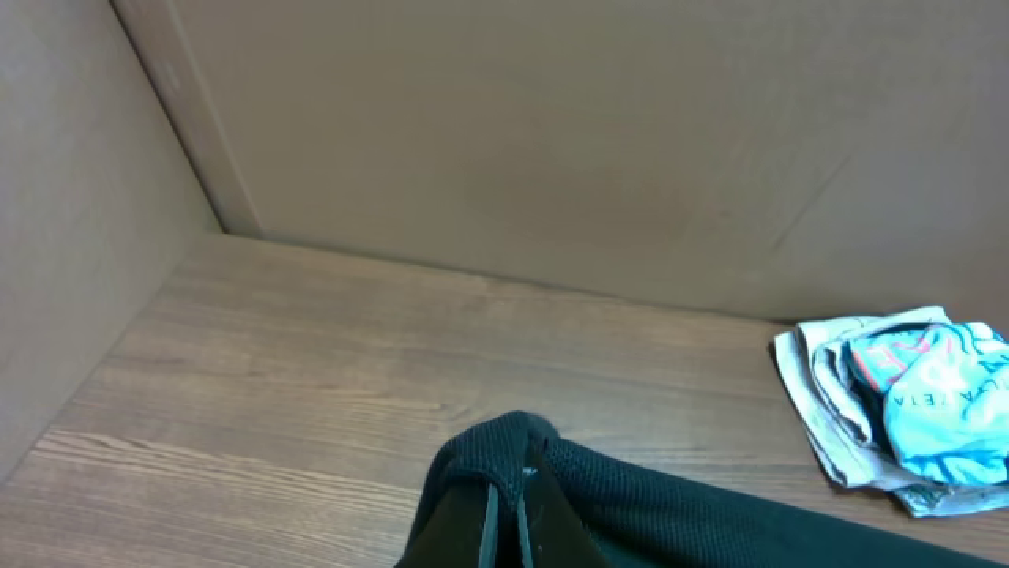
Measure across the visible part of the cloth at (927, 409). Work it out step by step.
Actual size ≈ 20.5 cm
Endpoints: (927, 325), (927, 478)
Size in the image = 478 − 325 = 153 px
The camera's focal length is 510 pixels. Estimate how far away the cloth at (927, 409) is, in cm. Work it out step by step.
Distance from the camera = focal length × actual size / size in the image = 510 × 20.5 / 153 = 68.3 cm
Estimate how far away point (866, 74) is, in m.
0.53
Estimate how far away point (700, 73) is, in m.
0.55
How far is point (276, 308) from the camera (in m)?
0.79
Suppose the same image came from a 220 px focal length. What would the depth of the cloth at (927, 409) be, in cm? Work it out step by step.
Distance from the camera = focal length × actual size / size in the image = 220 × 20.5 / 153 = 29.5 cm
